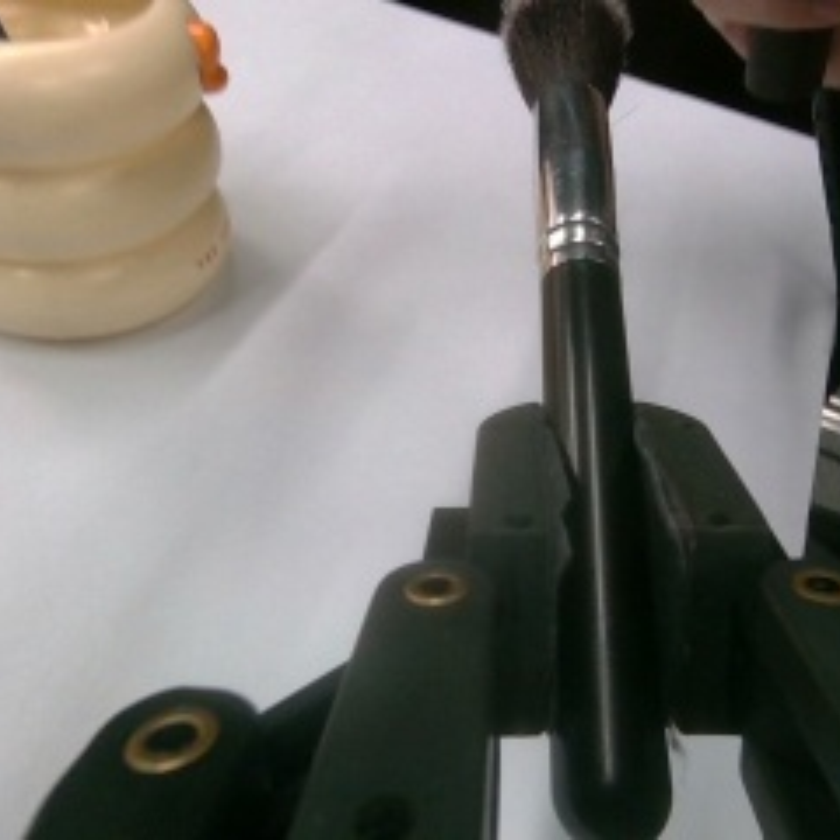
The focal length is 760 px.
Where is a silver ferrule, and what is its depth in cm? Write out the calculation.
Pixel: (572, 148)
Endpoints: (541, 177), (611, 174)
Span in pixels = √((611 − 541)² + (177 − 174)²) = 70 px
True span ≈ 1.1 cm
Distance from the camera = focal length × true span / span in pixels = 760 × 1.1 / 70 = 11.9 cm
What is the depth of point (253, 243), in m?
0.32
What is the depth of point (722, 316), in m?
0.34
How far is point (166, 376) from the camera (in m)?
0.26
